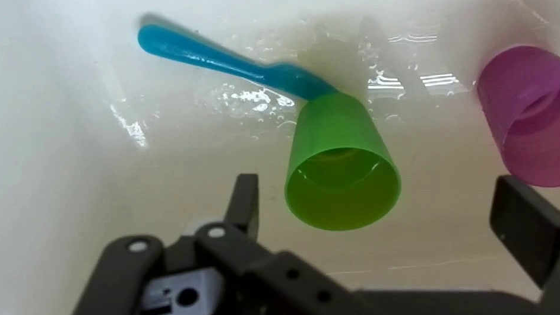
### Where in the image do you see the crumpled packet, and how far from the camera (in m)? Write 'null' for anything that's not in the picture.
null

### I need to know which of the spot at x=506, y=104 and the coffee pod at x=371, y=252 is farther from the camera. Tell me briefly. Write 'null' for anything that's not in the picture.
null

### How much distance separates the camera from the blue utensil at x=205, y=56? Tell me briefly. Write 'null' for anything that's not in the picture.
0.317 m from the camera.

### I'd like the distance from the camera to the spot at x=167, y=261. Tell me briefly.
I'd estimate 0.111 m.

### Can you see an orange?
nope

